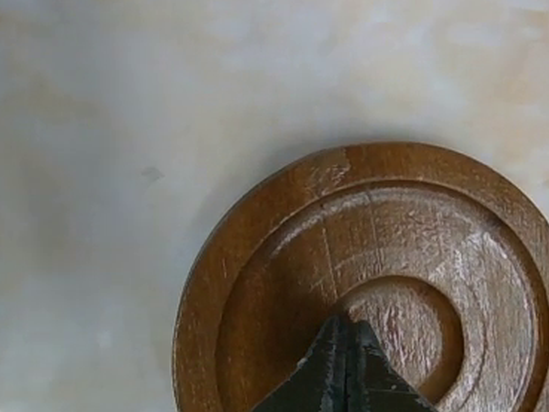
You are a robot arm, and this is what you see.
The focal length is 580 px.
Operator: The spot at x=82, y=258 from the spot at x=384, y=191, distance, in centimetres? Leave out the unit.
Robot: 7.5
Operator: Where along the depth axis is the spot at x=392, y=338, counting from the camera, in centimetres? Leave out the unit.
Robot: 14.6
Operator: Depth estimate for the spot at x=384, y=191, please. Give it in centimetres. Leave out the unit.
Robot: 14.3
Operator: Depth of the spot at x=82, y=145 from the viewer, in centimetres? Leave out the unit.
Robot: 14.4
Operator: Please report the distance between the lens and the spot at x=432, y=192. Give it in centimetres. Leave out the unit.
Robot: 14.4
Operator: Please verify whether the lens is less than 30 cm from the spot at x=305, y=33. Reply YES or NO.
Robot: YES.
